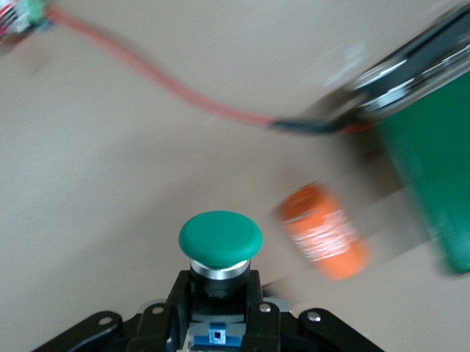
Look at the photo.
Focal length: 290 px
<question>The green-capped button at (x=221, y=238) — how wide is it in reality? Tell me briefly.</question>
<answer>Something like 0.040 m.</answer>
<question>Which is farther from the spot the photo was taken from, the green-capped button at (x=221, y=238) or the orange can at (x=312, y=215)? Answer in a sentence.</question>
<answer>That would be the orange can.</answer>
